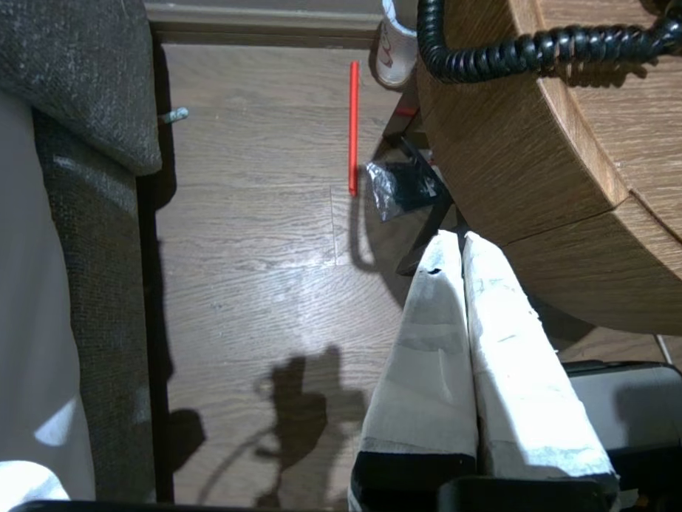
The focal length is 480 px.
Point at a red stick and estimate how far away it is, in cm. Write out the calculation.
Pixel: (352, 102)
Endpoints: (352, 196), (354, 61)
Span in the image = √((354 - 352)² + (196 - 61)²) = 135 px
True span ≈ 24.1 cm
Depth = focal length · true span / span in the image = 480 · 24.1 / 135 = 85.7 cm
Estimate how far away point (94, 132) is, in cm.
44.6
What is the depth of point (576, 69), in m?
0.23
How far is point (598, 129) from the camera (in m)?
0.23
